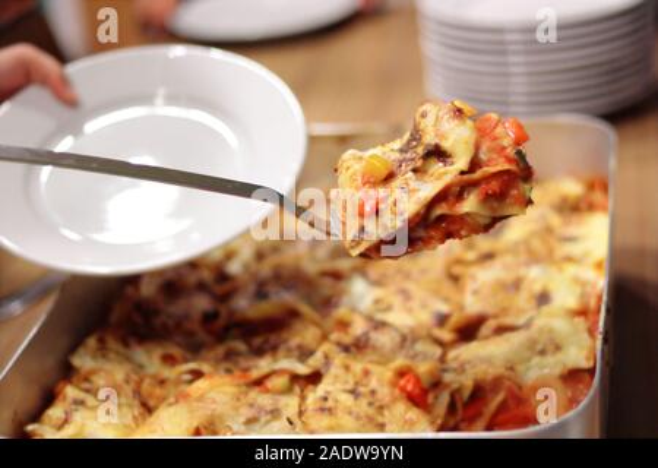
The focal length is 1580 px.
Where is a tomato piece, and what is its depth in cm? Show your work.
Position in the image: (513, 417)
Endpoints: (490, 423), (534, 413)
Span in pixels = √((534 - 490)² + (423 - 413)²) = 45 px
Real span ≈ 2.3 cm
Distance = focal length × real span / span in pixels = 1580 × 2.3 / 45 = 80.8 cm
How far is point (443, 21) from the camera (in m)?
1.121
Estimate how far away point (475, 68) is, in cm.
110.4
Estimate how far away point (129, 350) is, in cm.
90.9
